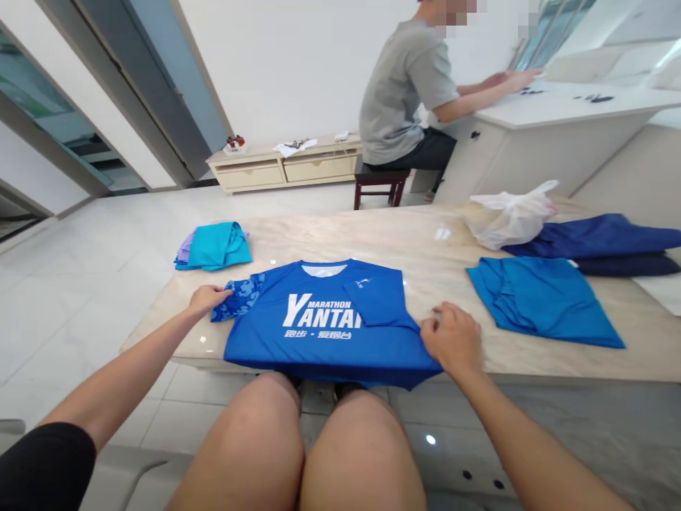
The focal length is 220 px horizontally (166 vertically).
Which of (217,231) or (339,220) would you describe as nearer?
(217,231)

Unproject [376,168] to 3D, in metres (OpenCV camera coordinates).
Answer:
(0.175, -0.612, 1.245)

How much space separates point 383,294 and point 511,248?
1.300 feet

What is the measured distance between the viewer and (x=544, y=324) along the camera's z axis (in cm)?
51.8

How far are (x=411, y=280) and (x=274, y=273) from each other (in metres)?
0.377

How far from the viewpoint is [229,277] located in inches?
25.38

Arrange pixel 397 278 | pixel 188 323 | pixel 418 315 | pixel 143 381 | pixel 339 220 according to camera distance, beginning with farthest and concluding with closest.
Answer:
pixel 339 220 > pixel 397 278 > pixel 418 315 > pixel 188 323 > pixel 143 381

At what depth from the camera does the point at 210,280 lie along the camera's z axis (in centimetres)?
63.1

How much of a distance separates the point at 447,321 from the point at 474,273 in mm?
232

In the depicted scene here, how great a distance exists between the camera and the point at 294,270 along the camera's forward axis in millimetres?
648

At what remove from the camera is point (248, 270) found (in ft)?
2.211

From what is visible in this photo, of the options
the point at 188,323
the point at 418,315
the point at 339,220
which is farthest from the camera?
the point at 339,220

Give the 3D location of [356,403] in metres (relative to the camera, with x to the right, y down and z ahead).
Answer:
(0.017, 0.254, 0.295)

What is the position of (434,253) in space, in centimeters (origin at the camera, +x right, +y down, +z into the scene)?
(25.8, -0.7, 70.9)

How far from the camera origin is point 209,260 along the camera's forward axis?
647mm

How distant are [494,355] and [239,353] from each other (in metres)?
0.501

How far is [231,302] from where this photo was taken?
1.842ft

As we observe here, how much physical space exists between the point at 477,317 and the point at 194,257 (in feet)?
2.635

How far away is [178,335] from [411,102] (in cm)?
130.9

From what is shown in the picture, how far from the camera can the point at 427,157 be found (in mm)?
1219

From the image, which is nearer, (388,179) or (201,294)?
(201,294)

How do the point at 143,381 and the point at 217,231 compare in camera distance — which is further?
the point at 217,231

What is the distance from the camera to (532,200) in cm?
64.9
